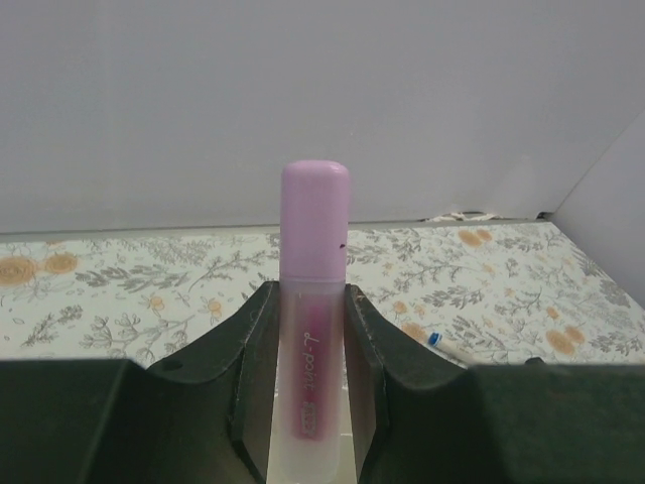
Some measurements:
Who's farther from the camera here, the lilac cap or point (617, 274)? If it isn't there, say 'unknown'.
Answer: point (617, 274)
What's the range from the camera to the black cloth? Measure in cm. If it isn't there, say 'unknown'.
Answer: unknown
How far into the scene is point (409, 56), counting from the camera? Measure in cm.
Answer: 45.6 cm
